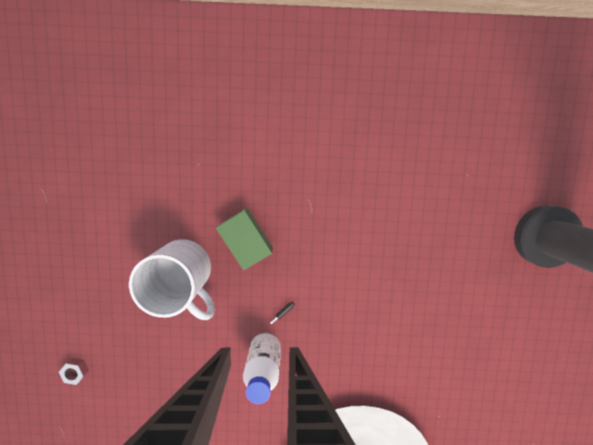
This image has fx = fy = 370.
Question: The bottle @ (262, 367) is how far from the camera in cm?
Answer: Approx. 48.3 centimetres.

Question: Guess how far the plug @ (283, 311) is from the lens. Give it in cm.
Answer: Approx. 55.2 centimetres.

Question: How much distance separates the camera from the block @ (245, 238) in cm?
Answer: Approx. 50.9 centimetres.

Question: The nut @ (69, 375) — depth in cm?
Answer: Approx. 57.1 centimetres.

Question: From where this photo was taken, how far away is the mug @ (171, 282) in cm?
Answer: Approx. 55.0 centimetres.

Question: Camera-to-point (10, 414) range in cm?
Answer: Approx. 59.2 centimetres.

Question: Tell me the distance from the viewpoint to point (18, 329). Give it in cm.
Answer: Approx. 56.7 centimetres.

